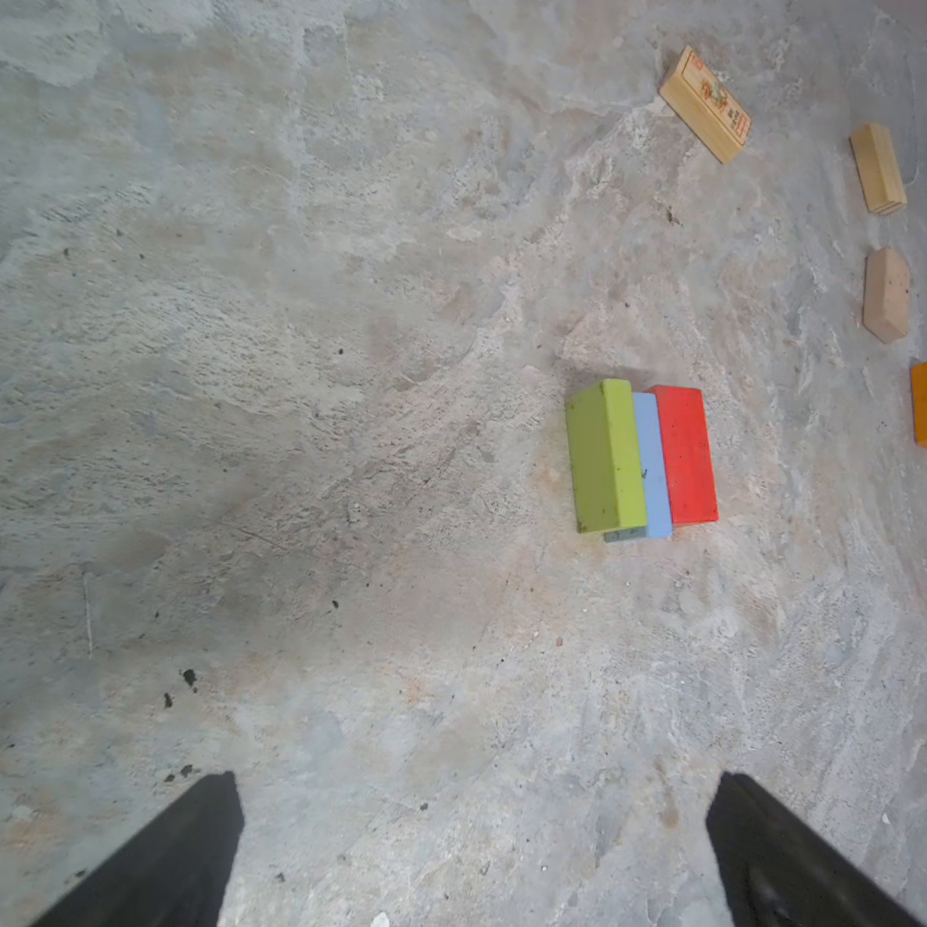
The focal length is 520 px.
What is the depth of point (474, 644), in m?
0.213
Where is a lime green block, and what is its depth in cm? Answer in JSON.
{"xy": [598, 412], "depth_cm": 23.0}
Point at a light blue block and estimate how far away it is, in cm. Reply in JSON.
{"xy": [645, 405], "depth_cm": 23.5}
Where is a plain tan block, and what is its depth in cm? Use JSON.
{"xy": [885, 295], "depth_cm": 37.3}
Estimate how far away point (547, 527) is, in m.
0.237
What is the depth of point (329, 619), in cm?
19.0
